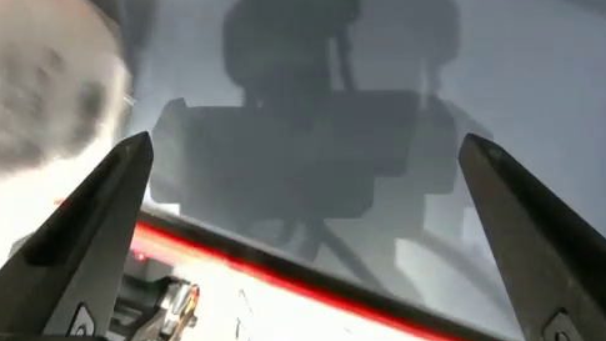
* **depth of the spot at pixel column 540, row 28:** 167 millimetres.
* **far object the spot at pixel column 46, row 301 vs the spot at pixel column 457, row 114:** The spot at pixel column 457, row 114.
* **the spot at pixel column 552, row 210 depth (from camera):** 94 millimetres.
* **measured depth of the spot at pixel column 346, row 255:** 170 millimetres.
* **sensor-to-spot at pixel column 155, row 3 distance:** 155 millimetres.
